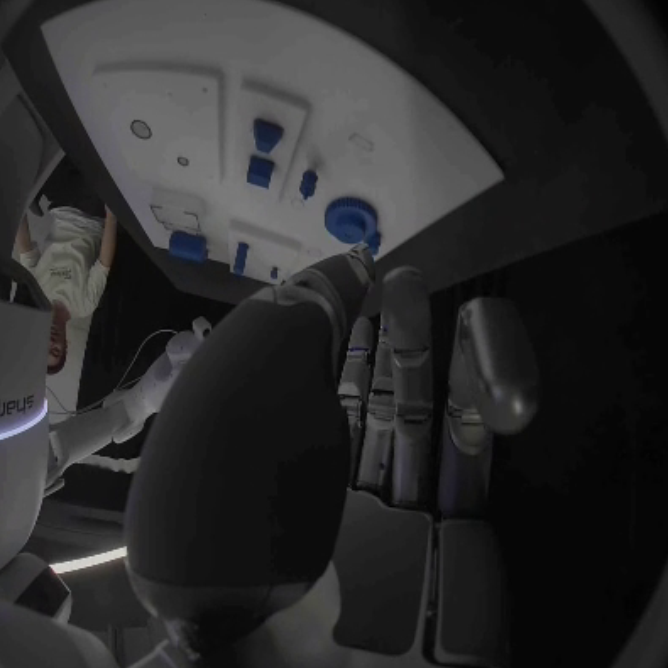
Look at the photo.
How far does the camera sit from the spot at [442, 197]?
19.7 centimetres

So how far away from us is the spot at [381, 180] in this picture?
19.8 centimetres

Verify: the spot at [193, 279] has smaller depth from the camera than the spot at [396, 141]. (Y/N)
N

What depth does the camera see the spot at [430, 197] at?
20.1 centimetres

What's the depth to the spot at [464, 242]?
25.1 centimetres

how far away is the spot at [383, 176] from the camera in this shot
19.3 centimetres

